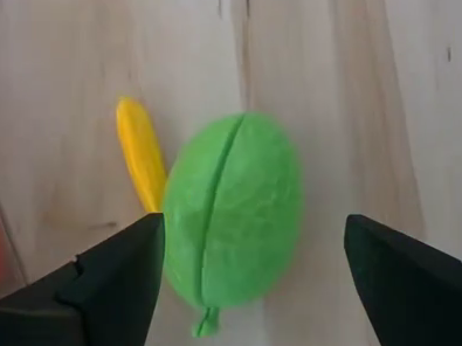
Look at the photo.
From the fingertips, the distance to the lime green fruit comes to 1.1 cm.
